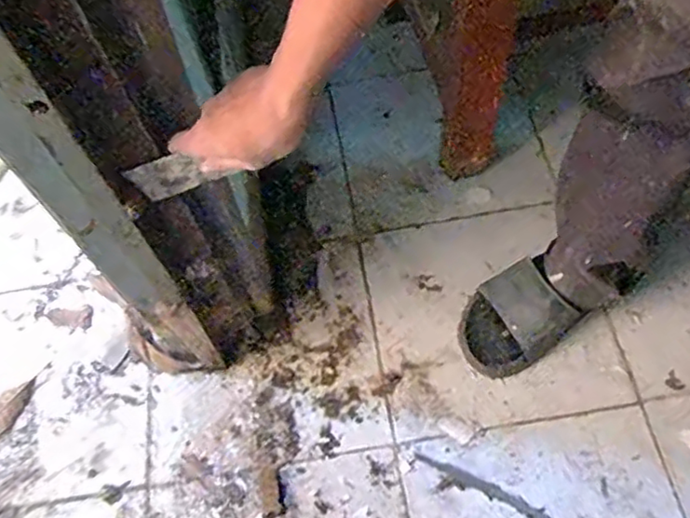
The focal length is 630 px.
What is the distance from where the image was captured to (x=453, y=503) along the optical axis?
71.7 cm

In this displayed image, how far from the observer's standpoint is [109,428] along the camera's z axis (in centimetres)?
80.0

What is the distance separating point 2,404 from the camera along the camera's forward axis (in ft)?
2.689

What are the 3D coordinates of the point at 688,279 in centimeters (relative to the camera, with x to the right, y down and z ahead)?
(46.0, 2.8, 83.5)

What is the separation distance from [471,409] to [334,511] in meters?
0.203

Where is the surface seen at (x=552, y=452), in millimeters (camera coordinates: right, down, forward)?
(245, 228, 739)

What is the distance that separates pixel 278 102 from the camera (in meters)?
0.423

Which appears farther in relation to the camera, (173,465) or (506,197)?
(506,197)

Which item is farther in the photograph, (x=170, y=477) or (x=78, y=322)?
(x=78, y=322)

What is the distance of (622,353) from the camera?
793mm

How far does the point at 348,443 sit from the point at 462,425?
13.9 cm

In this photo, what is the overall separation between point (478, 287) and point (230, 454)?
0.383 m

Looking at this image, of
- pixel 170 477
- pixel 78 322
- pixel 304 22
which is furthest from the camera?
pixel 78 322

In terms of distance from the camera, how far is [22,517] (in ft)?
2.485

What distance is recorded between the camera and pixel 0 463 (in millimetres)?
790

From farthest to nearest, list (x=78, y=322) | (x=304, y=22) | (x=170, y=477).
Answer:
(x=78, y=322) → (x=170, y=477) → (x=304, y=22)

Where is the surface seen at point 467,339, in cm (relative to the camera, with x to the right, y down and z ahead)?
(15.4, 10.1, 78.6)

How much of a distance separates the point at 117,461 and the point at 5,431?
15.7 cm

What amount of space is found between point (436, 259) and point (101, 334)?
47.3 centimetres

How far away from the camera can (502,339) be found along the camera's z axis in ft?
2.527

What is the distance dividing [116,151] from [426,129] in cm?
59.0

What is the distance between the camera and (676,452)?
2.400ft
